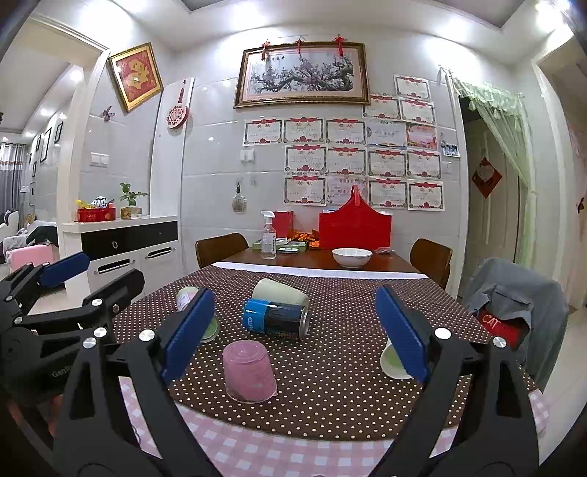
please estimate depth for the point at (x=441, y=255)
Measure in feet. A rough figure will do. That's 3 feet.
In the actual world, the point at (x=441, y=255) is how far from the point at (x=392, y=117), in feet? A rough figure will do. 3 feet or so.
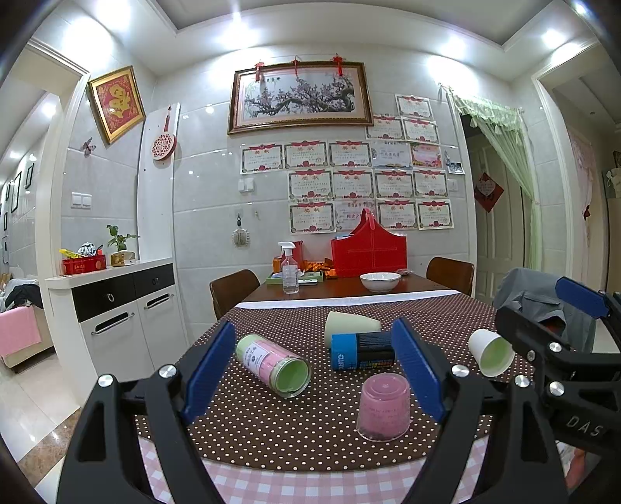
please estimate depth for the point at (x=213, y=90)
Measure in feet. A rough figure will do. That's 4 feet.
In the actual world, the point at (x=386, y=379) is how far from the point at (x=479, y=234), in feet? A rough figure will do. 9 feet or so.
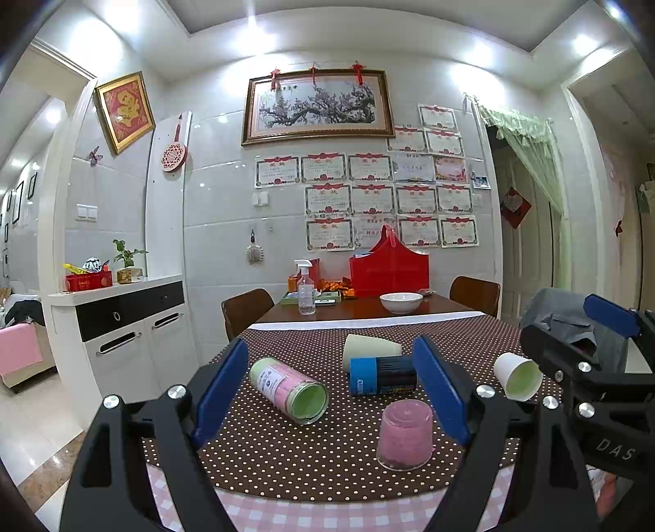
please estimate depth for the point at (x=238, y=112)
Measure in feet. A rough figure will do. That's 5 feet.
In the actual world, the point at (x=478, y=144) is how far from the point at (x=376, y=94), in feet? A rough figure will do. 3 feet or so.
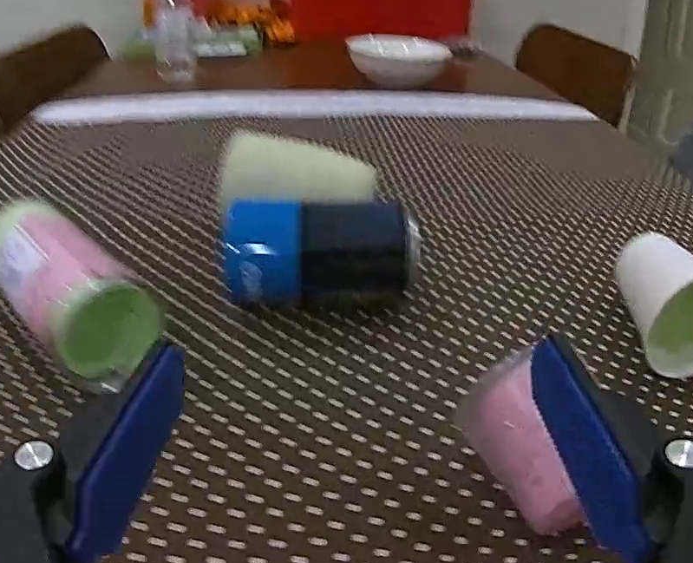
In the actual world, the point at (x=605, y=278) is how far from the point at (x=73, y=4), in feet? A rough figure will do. 4 feet or so.
